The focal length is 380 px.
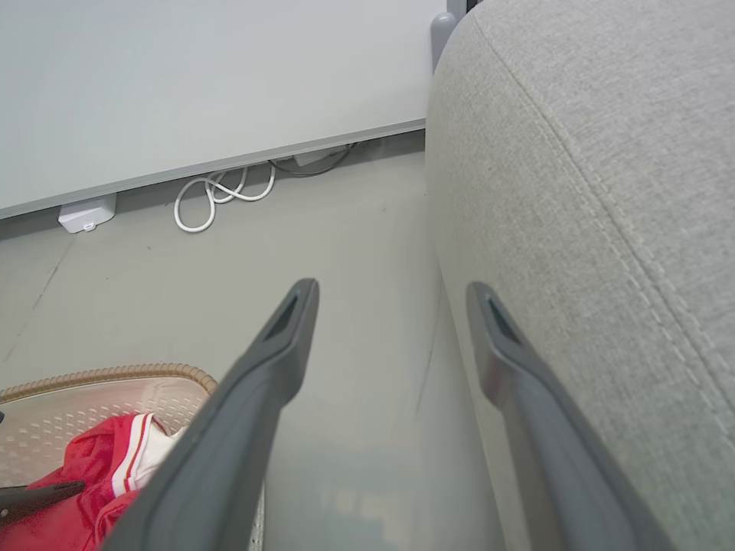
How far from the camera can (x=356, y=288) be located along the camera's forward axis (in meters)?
0.564

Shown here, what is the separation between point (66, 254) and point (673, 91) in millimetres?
905

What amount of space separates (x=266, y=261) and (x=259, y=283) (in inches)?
1.78

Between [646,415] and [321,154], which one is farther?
[321,154]

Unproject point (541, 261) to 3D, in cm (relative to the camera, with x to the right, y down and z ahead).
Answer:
(7.6, -0.6, 15.8)

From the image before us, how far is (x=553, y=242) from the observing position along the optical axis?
0.153 m

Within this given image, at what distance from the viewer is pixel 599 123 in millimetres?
155

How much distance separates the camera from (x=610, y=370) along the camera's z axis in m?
0.120

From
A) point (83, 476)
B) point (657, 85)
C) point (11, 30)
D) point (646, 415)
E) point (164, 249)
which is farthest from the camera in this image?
point (164, 249)

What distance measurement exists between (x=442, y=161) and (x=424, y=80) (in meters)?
0.394

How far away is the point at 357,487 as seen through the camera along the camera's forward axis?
1.315 feet

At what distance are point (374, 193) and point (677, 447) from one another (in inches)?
24.75

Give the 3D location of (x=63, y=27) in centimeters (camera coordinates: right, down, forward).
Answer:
(-41.2, -33.6, 50.5)

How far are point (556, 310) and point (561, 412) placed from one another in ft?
0.309

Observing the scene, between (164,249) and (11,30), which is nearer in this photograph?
(11,30)

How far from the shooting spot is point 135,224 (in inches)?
29.34

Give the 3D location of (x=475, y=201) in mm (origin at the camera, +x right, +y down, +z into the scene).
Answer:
(67, -46, 226)

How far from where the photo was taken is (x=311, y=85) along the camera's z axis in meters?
0.607

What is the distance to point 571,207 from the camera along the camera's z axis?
0.489 ft

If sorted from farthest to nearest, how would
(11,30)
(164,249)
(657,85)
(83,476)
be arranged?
(164,249)
(11,30)
(83,476)
(657,85)

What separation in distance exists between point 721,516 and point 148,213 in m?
0.878

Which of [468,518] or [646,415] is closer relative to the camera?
[646,415]

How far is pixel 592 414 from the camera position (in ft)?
0.405
